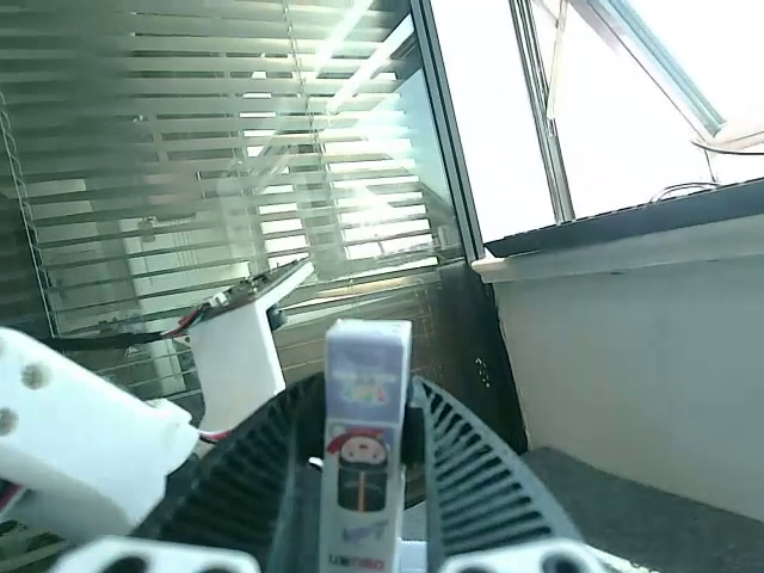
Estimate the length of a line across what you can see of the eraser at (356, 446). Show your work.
True size ≈ 1.6 cm
Endpoints: (325, 445), (400, 448)
Size in pixels = sqrt((400 - 325)^2 + (448 - 445)^2) = 75 px
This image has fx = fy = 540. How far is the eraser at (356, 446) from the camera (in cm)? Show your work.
Distance from the camera = focal length * true size / size in pixels = 540 * 1.6 / 75 = 11.5 cm
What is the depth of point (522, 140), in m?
0.814
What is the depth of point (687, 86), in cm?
91.1
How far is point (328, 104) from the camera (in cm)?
70.7
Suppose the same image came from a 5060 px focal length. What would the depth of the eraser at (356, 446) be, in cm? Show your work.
Distance from the camera = focal length * true size / size in pixels = 5060 * 1.6 / 75 = 107.9 cm
